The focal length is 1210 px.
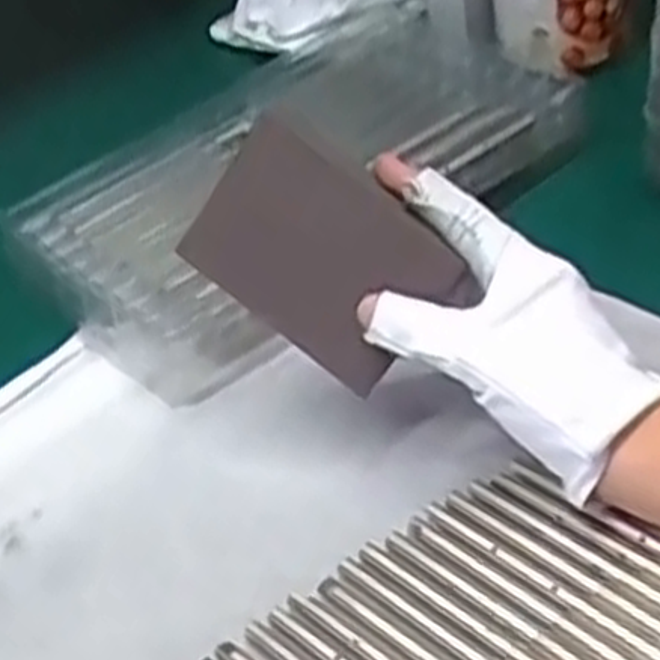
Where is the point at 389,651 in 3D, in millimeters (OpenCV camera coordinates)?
(21, 113, 420)

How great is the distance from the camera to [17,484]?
517 mm

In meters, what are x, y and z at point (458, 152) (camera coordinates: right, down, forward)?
(0.064, -0.088, 0.610)

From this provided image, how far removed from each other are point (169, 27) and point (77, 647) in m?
0.495

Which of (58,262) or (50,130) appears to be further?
(50,130)

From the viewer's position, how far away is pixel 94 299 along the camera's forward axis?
1.833 ft

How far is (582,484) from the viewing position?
1.422 ft

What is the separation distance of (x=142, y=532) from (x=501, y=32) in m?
0.371

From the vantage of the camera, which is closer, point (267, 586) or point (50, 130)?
point (267, 586)

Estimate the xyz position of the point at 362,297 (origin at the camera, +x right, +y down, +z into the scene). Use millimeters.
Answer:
(12, -12, 465)

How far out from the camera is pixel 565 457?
0.434 m

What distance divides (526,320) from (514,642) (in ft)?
0.380

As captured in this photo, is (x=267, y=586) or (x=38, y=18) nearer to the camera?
(x=267, y=586)

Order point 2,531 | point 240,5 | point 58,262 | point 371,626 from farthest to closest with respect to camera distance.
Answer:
point 240,5
point 58,262
point 2,531
point 371,626

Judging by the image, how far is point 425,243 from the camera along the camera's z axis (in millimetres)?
459

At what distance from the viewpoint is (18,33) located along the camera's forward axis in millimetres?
932

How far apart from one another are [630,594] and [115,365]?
0.261 metres

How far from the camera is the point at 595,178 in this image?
24.05 inches

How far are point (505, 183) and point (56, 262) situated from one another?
0.229 meters

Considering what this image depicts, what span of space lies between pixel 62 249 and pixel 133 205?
5.3 centimetres

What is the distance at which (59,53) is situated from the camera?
3.046ft

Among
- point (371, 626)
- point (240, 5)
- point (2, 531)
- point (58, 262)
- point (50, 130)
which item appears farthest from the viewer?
point (50, 130)

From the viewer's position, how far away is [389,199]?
461 mm
